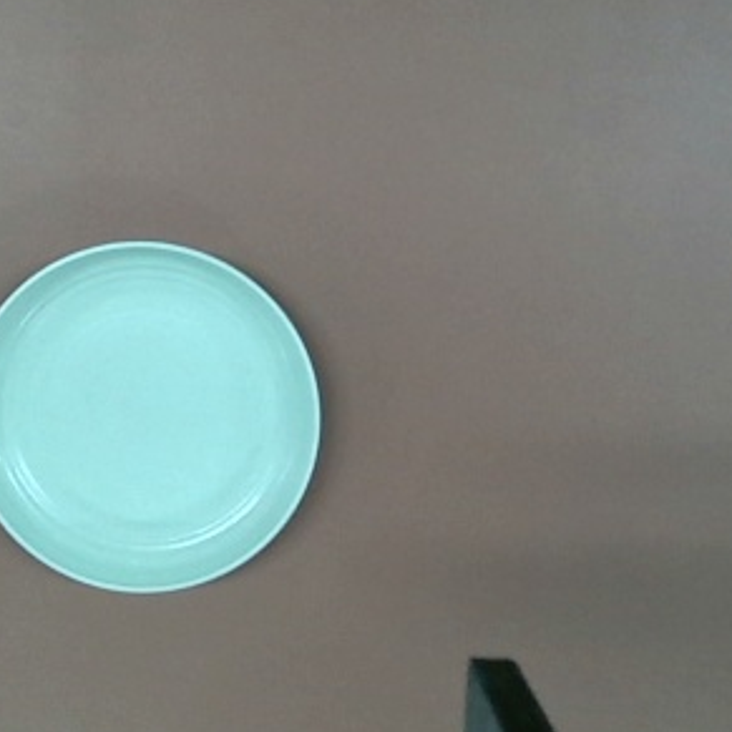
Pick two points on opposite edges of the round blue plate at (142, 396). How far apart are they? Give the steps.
Physical size ≈ 20.0 cm
Opposite edges: (140, 242), (140, 592)
Apparent size = 592 − 242 = 350 px
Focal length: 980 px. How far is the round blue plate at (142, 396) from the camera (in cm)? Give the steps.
Distance from the camera = focal length × physical size / apparent size = 980 × 20.0 / 350 = 56.0 cm
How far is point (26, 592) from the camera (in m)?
0.580
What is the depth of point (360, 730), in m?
0.583
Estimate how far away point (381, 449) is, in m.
0.564
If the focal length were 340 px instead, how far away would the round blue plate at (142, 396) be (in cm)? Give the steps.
Distance from the camera = focal length × physical size / apparent size = 340 × 20.0 / 350 = 19.4 cm
